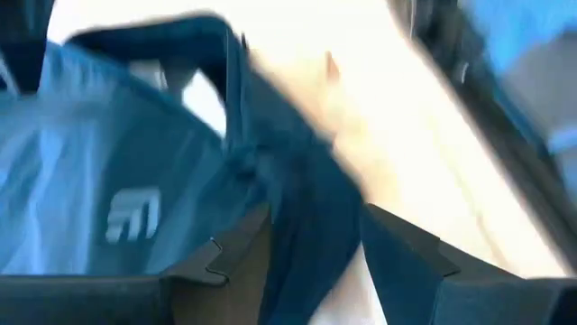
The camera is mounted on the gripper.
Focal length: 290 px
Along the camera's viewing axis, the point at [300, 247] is 0.16 meters out.
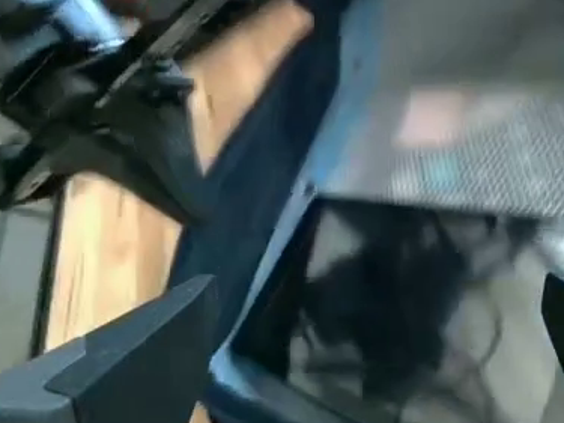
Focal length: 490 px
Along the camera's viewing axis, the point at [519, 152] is 0.25 meters out.
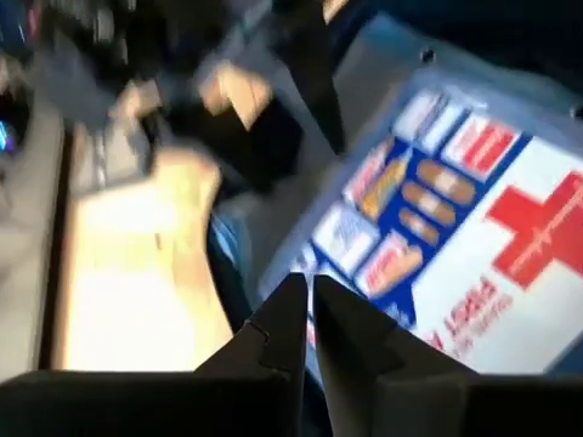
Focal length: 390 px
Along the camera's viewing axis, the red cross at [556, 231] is 0.15 meters out.
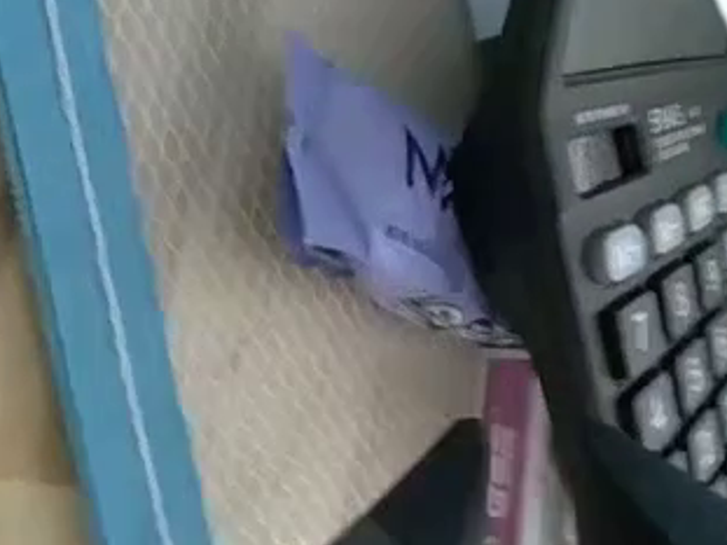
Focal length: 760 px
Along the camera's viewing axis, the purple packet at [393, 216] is 0.13 meters out.
